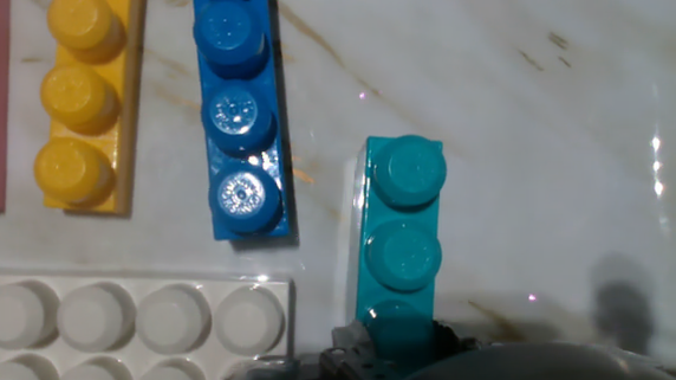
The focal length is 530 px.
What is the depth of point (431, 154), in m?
0.184
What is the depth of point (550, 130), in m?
0.258
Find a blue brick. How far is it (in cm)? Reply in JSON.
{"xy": [248, 199], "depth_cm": 20.3}
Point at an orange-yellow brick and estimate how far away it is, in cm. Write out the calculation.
Location: (89, 90)
Edges: (43, 100), (136, 107)
Apparent span = √((136 - 43)² + (107 - 100)²) = 93 px
True span ≈ 4.2 cm
Distance from the camera = focal length · true span / apparent span = 530 · 4.2 / 93 = 23.9 cm
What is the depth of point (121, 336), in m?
0.222
